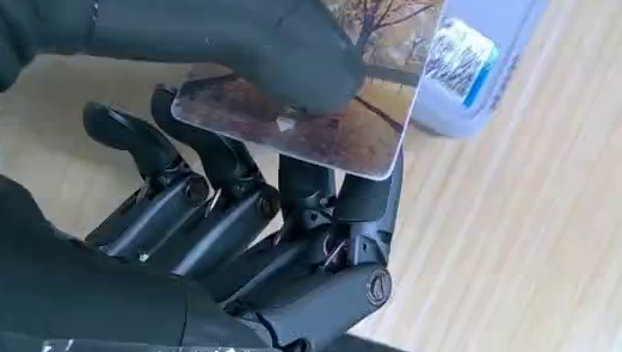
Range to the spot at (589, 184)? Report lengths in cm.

That's 21.1 centimetres.

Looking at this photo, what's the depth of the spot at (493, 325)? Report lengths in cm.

Looks like 21.5 centimetres.

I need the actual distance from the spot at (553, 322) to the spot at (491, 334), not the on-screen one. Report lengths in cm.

Somewhere around 3.2 centimetres.

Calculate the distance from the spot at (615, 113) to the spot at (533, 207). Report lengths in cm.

roughly 5.3 centimetres

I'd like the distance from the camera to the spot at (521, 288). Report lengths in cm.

21.4 centimetres from the camera.

